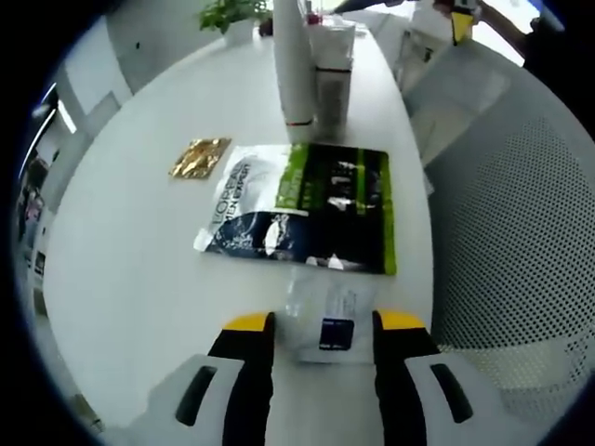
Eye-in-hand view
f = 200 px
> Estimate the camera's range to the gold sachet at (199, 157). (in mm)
189 mm.
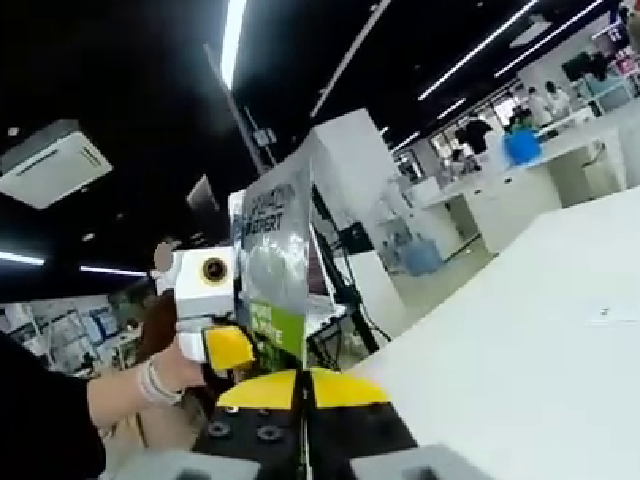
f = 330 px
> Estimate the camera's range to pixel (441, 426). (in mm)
388 mm.
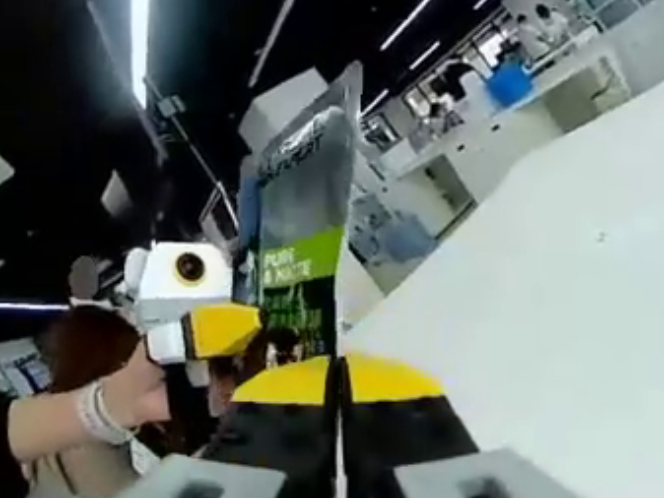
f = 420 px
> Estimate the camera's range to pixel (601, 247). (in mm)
412 mm.
